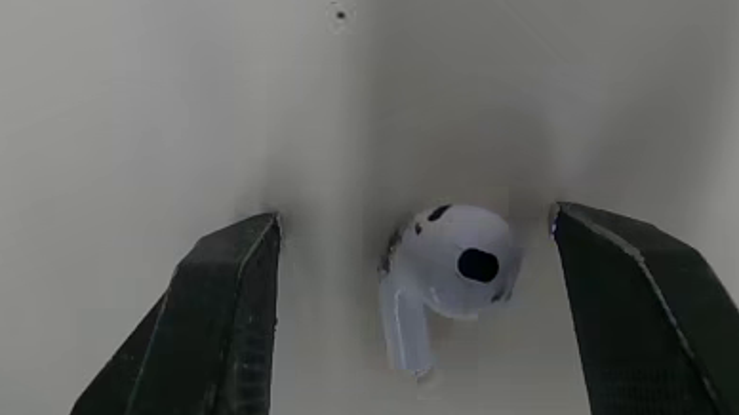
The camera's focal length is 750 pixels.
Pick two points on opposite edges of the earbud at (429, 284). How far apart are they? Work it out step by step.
Real span: about 2.4 cm
Edges: (383, 327), (504, 217)
Span in pixels = sqrt((504 - 383)^2 + (327 - 217)^2) = 164 px
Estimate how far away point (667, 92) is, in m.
0.10
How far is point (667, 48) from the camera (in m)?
0.10
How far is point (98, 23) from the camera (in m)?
0.09
